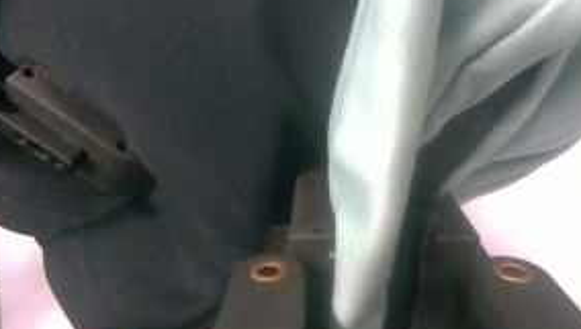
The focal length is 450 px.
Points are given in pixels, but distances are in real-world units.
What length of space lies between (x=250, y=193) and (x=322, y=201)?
23 millimetres

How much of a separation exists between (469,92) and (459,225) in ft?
0.076

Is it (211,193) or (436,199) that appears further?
(211,193)

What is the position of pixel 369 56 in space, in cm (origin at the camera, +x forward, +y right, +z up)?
(6.5, 1.2, 1.6)

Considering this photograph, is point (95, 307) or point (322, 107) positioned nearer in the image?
point (322, 107)

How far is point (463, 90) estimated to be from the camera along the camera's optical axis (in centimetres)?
7.1

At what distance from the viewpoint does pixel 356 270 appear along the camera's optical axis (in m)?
0.065

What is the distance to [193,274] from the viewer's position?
12.5 centimetres

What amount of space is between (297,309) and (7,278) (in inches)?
14.45

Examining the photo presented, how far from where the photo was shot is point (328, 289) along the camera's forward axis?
0.244ft

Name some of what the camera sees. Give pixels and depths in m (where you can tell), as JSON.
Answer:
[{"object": "pale green cloth", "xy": [461, 66], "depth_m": 0.070}, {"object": "black cloth", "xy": [195, 66]}]

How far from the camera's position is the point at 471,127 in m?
0.084

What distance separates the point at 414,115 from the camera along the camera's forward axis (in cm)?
6.2

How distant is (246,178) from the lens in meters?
0.103

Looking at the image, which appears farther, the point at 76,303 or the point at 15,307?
the point at 15,307

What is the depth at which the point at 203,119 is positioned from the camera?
99 millimetres

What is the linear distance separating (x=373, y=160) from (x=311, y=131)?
0.124 ft

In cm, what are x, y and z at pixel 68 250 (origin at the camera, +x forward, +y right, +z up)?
(15.9, -7.7, -3.0)
